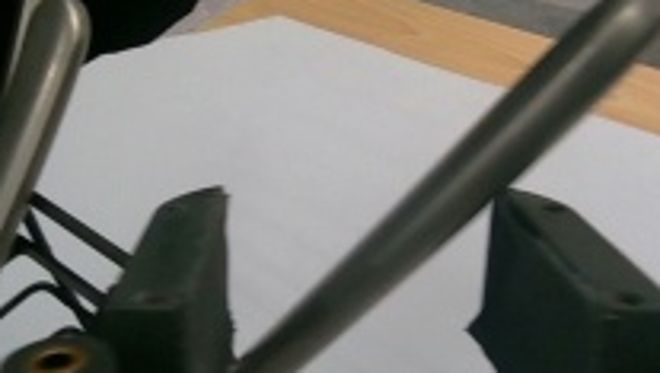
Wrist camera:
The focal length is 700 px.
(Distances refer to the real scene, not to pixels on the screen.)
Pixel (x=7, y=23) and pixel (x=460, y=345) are 115 centimeters apart.
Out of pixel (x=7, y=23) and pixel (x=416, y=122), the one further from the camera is pixel (x=7, y=23).
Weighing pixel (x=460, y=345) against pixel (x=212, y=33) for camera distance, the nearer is pixel (x=460, y=345).
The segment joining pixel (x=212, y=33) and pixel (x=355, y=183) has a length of 19 centimeters.
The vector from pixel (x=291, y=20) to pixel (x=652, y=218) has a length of 31 centimeters.
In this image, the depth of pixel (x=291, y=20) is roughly 53 centimeters.
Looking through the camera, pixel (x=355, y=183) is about 36 centimeters away.
